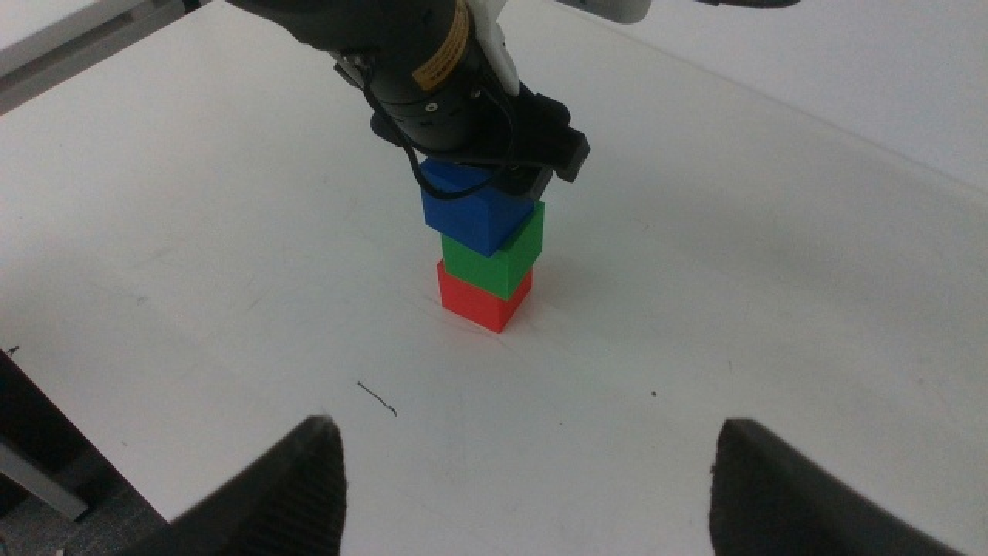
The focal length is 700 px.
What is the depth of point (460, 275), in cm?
47.5
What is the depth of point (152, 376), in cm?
48.8
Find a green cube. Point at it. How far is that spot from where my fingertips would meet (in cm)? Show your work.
Where the fingertips would meet: pixel (527, 470), depth ~ 11.9 cm
Green cube: pixel (496, 272), depth ~ 45.0 cm
Ahead = object depth - fingertip depth = 45.0 - 11.9 = 33.1 cm
Right of the fingertips ~ 0.1 cm
Down from the fingertips ~ -3.8 cm
Straight-line distance = sqrt(ahead**2 + right**2 + down**2) = sqrt(33.1**2 + 0.1**2 + (-3.8)**2) = 33.3 cm
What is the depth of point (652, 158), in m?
0.62
